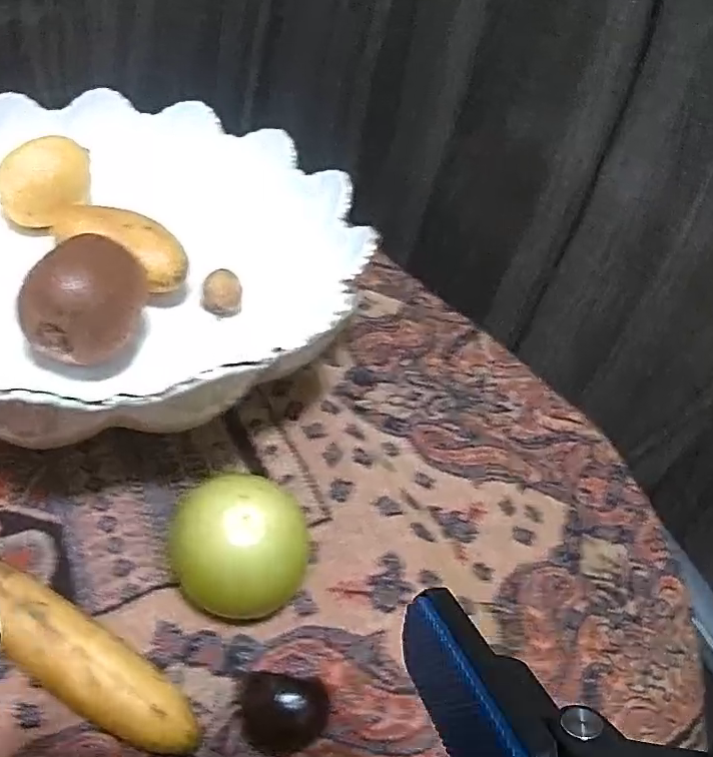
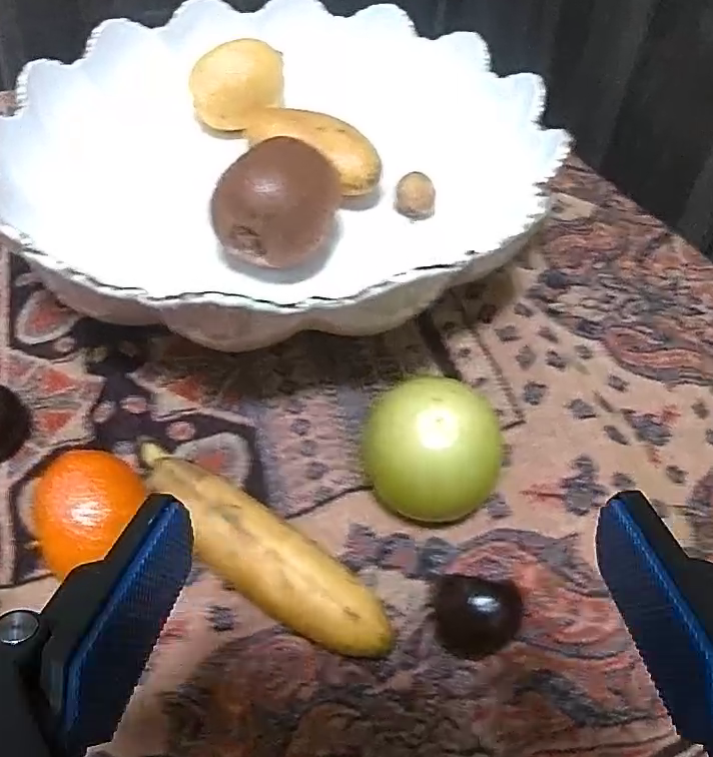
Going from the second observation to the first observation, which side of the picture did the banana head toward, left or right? Left.
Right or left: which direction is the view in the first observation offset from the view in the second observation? Right.
